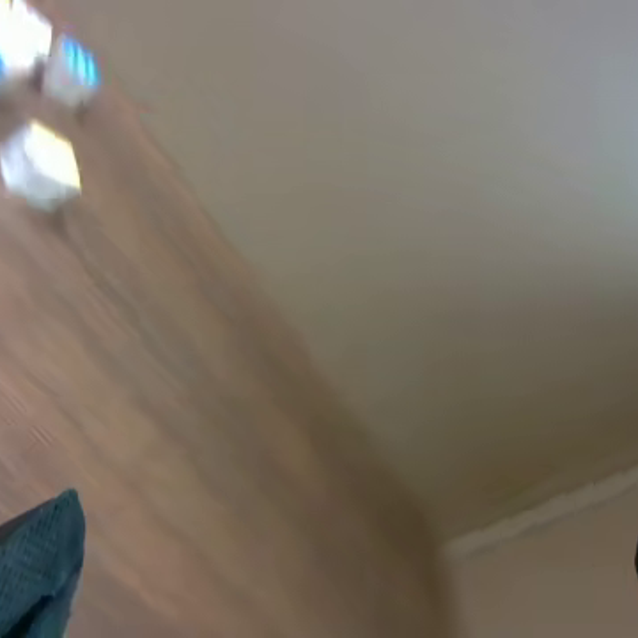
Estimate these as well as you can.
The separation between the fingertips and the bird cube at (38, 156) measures 337 mm.
